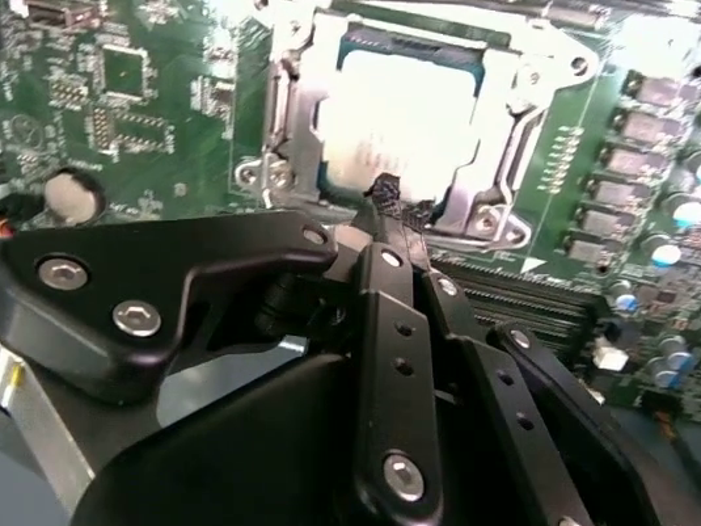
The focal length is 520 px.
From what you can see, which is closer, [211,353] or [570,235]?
[211,353]

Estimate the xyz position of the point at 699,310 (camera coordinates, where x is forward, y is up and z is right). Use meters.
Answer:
(0.179, -0.016, 0.121)

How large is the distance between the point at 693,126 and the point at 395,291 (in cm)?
11.1

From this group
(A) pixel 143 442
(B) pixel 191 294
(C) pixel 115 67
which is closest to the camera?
(A) pixel 143 442

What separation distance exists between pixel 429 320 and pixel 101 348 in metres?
0.068

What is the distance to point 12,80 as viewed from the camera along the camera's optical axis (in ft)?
0.583

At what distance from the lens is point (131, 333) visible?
69 millimetres

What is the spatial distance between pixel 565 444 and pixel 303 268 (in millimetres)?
62

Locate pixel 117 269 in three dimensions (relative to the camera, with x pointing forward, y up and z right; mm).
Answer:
(78, -1, -35)

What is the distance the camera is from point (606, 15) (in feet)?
0.456

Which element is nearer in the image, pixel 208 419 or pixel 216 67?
pixel 208 419

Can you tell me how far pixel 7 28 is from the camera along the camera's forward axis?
6.64 inches

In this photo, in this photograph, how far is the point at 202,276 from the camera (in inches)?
3.41

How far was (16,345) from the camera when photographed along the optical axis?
0.069 m

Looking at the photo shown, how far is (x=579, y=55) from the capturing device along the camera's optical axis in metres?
0.145

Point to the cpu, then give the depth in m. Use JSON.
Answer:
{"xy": [395, 110], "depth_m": 0.154}

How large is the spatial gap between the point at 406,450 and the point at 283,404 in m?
0.019

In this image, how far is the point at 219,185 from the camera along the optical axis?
0.607ft
